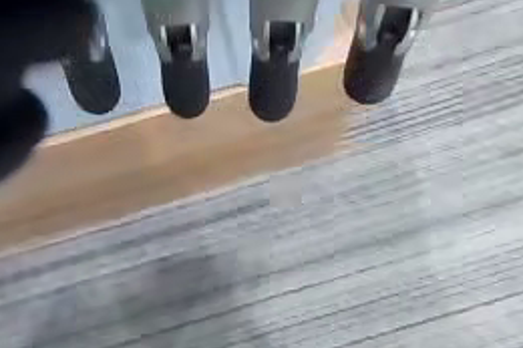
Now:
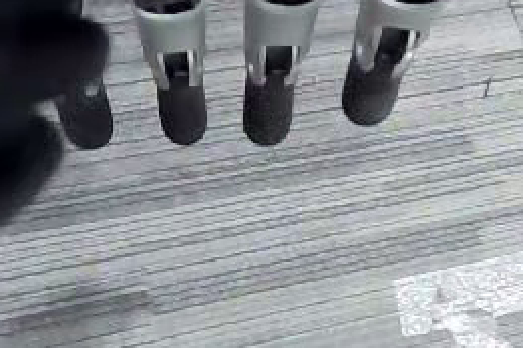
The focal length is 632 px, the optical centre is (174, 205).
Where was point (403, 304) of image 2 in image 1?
out of view
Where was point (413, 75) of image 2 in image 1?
[493, 276]
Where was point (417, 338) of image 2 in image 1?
out of view
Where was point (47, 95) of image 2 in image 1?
on the gripper
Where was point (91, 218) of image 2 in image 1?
out of view
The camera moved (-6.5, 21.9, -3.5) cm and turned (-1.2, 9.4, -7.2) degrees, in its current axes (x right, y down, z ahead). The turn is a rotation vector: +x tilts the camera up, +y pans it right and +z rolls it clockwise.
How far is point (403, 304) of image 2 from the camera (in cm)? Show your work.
Same point in image 1: out of view, so can't triangulate
Estimated depth: about 58.7 cm
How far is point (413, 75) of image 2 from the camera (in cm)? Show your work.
Same point in image 1: (493, 276)
Lens distortion: small
Without the rotation = (493, 276) rotated by (1.2, -9.4, 7.2) degrees = (362, 289)
Parallax in y = 289 - 75 = 214 px
Pixels from centre = 289 - 205 = 84 px
Depth = (focal length * move down - pixels from centre * move ahead) / parallax = (632 * 21.9 - 84 * (-3.5)) / 214 = (13840.8 - (-294)) / 214 = 14134.8 / 214 = 66.1 cm
